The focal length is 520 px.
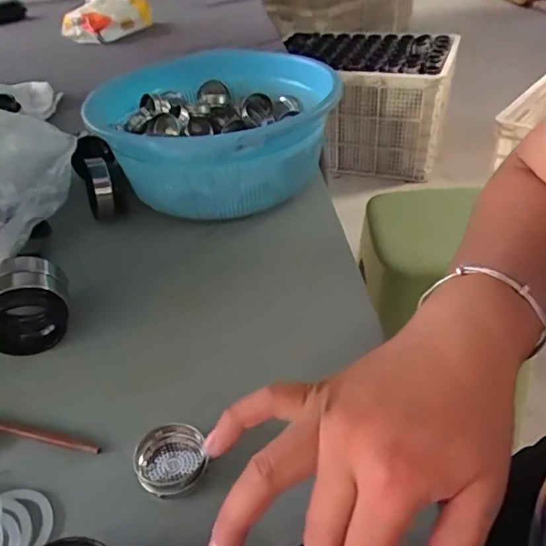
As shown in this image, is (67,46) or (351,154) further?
(351,154)

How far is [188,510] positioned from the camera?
0.320 metres

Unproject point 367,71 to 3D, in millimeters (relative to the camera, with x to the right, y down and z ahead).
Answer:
(340, -726, 1865)

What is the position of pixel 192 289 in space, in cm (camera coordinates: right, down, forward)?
(-8.3, 1.7, 53.2)

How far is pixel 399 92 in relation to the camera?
187.5 centimetres

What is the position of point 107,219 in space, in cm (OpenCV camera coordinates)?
(-18.5, -6.0, 57.6)

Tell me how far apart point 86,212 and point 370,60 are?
1.644 m

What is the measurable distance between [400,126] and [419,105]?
3.83 inches

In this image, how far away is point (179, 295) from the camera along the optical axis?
526 mm

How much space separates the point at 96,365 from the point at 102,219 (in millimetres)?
190

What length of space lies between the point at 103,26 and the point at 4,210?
39.30 inches

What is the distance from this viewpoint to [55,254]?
1.726 feet

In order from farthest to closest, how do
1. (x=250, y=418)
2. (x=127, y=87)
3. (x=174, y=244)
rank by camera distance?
(x=127, y=87) → (x=174, y=244) → (x=250, y=418)

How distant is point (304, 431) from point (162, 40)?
1479mm

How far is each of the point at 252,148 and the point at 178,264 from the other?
0.489 ft

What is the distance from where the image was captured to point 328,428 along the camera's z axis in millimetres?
233

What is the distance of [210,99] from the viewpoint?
66.8 centimetres

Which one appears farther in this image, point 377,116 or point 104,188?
point 377,116

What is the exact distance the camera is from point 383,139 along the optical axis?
1940 mm

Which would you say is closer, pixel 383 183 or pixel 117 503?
pixel 117 503

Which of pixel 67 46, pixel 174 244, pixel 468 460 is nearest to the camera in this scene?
pixel 468 460

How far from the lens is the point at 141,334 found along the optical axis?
48.8 centimetres

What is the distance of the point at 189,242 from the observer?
55.7 centimetres
